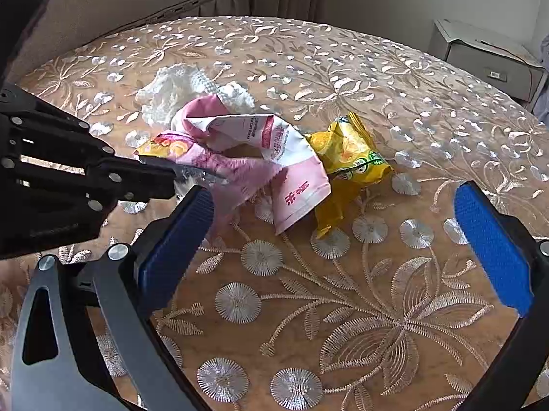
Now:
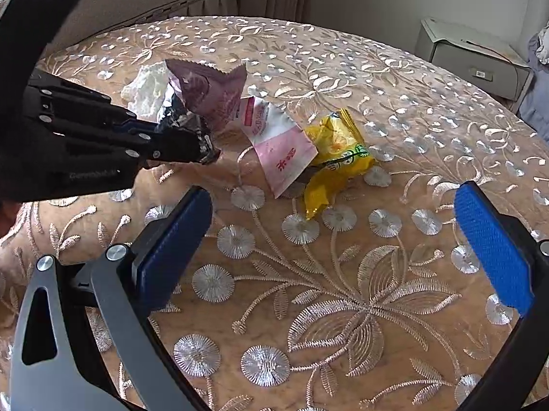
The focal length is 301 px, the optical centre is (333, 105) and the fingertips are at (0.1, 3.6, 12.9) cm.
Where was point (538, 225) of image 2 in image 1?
out of view
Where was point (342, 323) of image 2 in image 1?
[376, 341]
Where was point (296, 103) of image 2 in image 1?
[318, 107]
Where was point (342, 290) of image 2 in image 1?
[375, 307]
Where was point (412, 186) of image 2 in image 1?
[441, 193]
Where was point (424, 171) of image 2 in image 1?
[453, 177]
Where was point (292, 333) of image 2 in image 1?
[324, 353]
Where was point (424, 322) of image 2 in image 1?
[458, 336]
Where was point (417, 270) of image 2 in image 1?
[450, 282]
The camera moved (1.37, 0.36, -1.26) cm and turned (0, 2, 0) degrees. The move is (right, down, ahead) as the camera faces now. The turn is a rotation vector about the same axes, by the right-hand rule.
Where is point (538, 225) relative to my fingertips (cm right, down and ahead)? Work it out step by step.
In image 1: out of view, so can't triangulate
Depth ≈ 21.4 cm
Right of the camera ≈ 18.9 cm
Down from the camera ≈ 11.1 cm
Offset = (right, down, depth) - fingertips = (18.9, 11.1, 21.4) - (0.1, 3.6, 12.9) = (18.8, 7.5, 8.5) cm
Between the fingers? no
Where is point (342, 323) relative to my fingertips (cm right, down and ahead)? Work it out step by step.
In image 1: (376, 341)
Lens distortion: too large to triangulate
Depth ≈ 13.5 cm
Right of the camera ≈ 0.5 cm
Down from the camera ≈ 12.2 cm
Offset = (right, down, depth) - fingertips = (0.5, 12.2, 13.5) - (0.1, 3.6, 12.9) = (0.4, 8.6, 0.6) cm
Between the fingers? no
